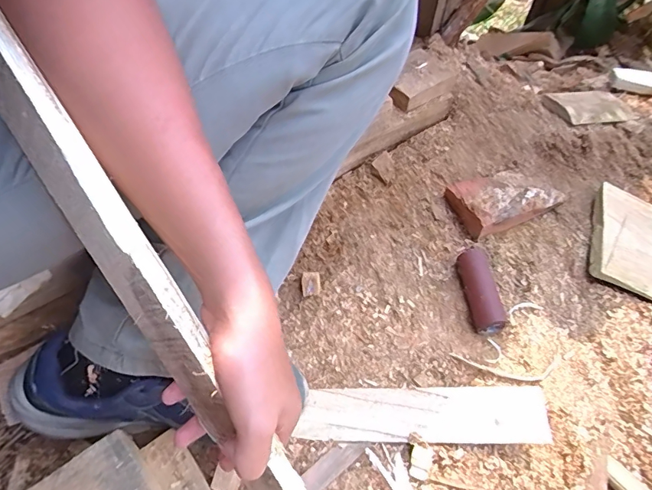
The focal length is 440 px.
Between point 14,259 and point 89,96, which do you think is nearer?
point 89,96

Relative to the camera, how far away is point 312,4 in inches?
11.85

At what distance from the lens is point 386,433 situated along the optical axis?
477 millimetres

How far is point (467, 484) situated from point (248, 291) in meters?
0.349

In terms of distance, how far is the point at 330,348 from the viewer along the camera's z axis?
53.4 cm

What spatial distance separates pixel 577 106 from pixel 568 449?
57.4cm

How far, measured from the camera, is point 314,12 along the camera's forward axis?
0.985 ft

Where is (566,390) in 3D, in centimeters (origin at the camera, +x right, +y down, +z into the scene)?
(28.6, 17.2, 52.4)

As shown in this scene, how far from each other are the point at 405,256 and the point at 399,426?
0.744 ft

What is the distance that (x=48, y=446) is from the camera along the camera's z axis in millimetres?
474

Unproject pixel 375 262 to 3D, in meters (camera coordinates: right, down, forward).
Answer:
(0.067, 0.024, 0.600)

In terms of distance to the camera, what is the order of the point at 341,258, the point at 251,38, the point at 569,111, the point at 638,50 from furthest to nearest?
1. the point at 638,50
2. the point at 569,111
3. the point at 341,258
4. the point at 251,38

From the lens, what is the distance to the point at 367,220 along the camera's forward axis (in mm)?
642

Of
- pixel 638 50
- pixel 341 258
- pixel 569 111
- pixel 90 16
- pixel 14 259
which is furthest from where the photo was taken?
pixel 638 50

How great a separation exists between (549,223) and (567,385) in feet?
0.780

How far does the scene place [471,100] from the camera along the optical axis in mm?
760

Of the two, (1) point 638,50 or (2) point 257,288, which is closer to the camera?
(2) point 257,288

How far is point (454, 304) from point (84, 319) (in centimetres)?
42.7

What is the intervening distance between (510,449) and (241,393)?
13.74 inches

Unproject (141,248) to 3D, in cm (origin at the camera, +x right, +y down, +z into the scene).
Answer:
(-11.3, 0.2, 27.0)

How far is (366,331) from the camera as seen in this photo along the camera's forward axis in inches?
21.65

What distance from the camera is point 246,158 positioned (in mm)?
354
